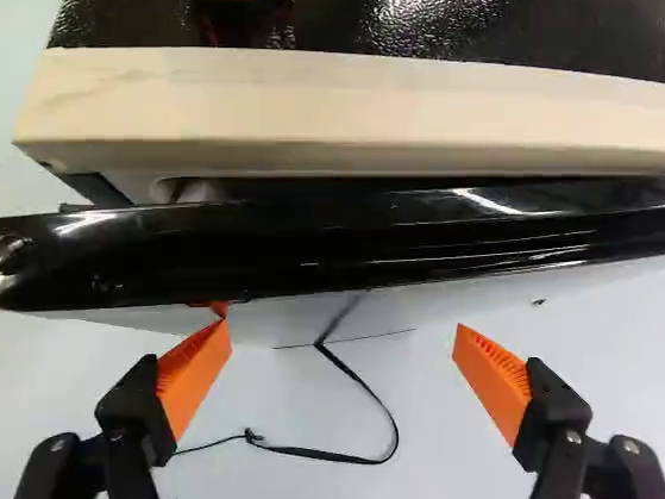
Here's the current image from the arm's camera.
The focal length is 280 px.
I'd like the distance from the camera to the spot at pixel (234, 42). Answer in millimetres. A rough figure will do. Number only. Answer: 165
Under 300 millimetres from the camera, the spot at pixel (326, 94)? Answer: yep
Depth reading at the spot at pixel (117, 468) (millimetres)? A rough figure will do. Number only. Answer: 89
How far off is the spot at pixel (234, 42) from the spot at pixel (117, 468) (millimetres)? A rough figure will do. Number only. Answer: 200
